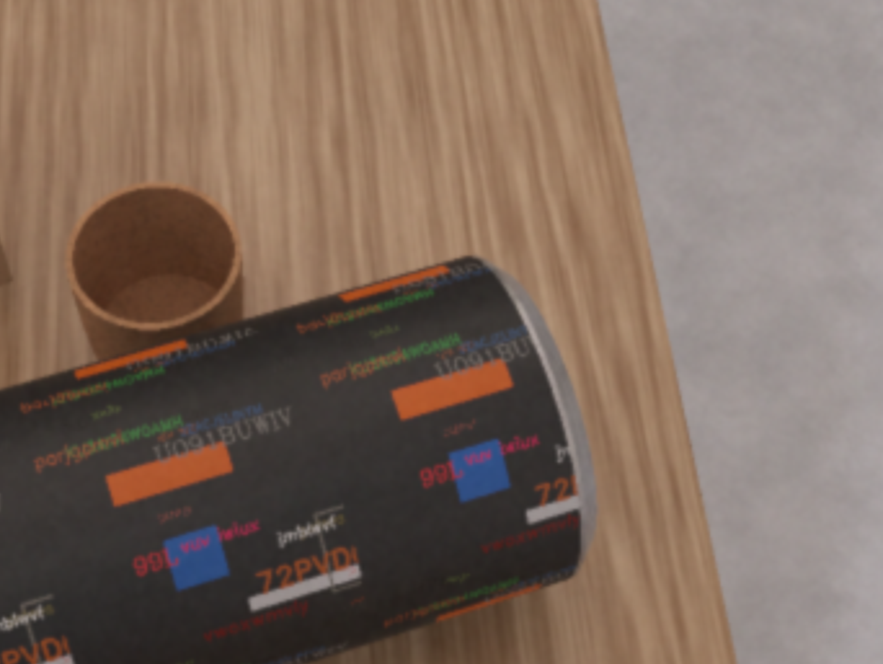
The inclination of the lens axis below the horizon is 59°.
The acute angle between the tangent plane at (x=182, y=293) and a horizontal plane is 0°.
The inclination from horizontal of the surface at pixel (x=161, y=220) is 89°.
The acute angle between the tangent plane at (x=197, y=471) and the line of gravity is 77°.
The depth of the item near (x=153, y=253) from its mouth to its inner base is 1.3 in.
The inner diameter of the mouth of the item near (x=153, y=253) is 1.3 in.
